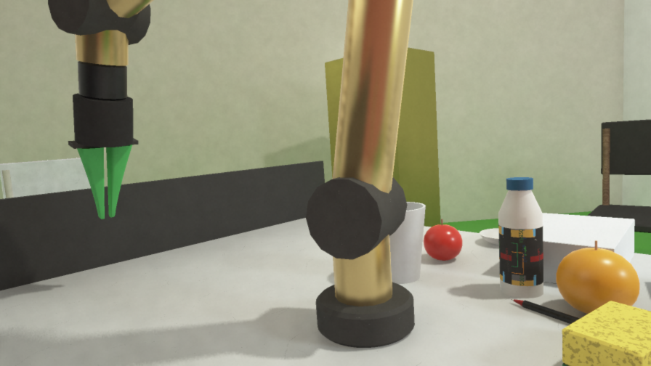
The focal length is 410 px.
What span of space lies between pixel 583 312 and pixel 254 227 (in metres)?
0.705

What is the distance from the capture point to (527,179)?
1.629ft

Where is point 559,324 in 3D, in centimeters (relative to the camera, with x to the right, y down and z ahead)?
(24.2, 14.7, 42.7)

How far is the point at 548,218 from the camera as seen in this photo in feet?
2.163

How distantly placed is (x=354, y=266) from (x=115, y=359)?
0.854 feet

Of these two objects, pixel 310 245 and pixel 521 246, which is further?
pixel 310 245

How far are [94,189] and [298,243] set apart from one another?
1.258 feet

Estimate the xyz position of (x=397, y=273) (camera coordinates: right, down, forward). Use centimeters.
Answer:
(10.0, 12.5, 57.0)

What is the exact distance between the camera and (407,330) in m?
0.419

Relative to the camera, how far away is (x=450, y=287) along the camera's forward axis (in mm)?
549

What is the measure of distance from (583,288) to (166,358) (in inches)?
16.87

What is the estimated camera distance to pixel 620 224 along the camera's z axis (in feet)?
1.946

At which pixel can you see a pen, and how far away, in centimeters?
(547, 311), 44.5 centimeters

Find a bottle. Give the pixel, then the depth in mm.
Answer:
[521, 241], 491 mm

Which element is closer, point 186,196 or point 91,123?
point 91,123

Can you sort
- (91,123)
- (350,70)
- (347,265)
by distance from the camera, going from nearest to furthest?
(350,70) < (347,265) < (91,123)

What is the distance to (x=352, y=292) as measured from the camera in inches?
16.68

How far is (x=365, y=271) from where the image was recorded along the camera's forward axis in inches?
16.45

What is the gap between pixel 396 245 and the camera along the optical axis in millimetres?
561
